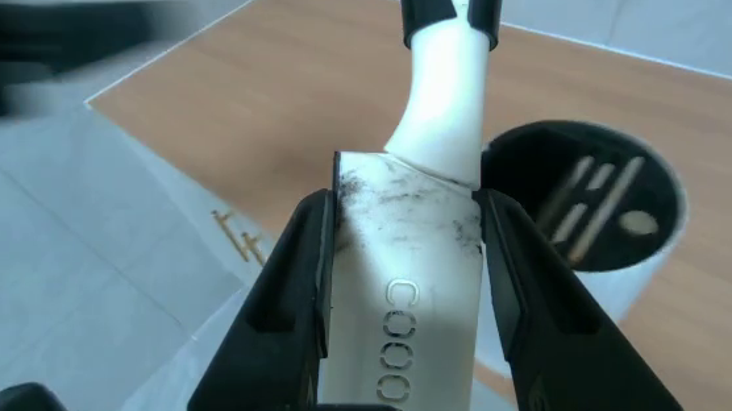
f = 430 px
(1) Pick the farther one: pixel x=270, y=123 or pixel x=618, y=214. Return JSON.
Solution: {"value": "pixel x=270, y=123"}
(2) How far back from the lens is pixel x=722, y=15 (cm)? Return JSON.
Solution: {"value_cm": 56.8}
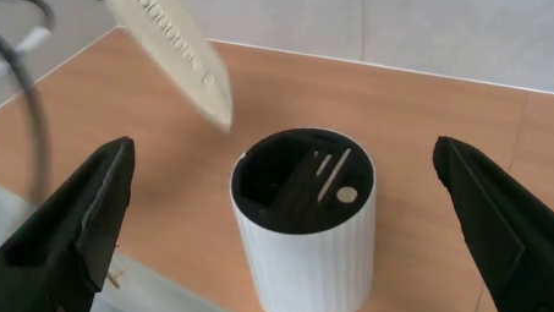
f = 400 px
(3) Pick the farther one: pixel x=552, y=59 or pixel x=286, y=37. Return JSON.
Solution: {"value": "pixel x=286, y=37"}
(4) How far back from the lens is pixel x=333, y=113 (cm)? Return JSON.
Solution: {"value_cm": 77.7}
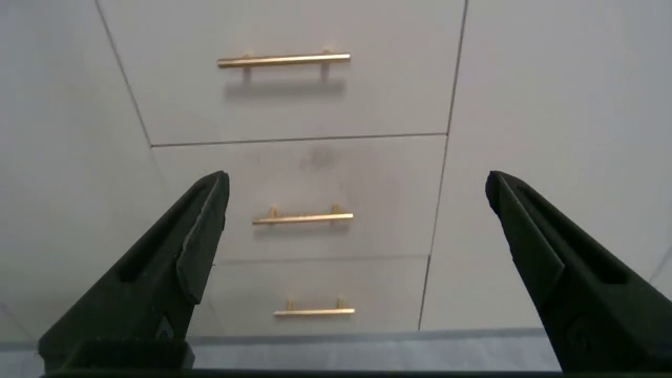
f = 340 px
(5) Pick the farther one: pixel x=381, y=265 or pixel x=247, y=41. Return JSON.
Solution: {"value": "pixel x=381, y=265"}
(6) How far back from the lens is pixel x=480, y=270 (cm)? Return JSON.
Solution: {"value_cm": 63.3}
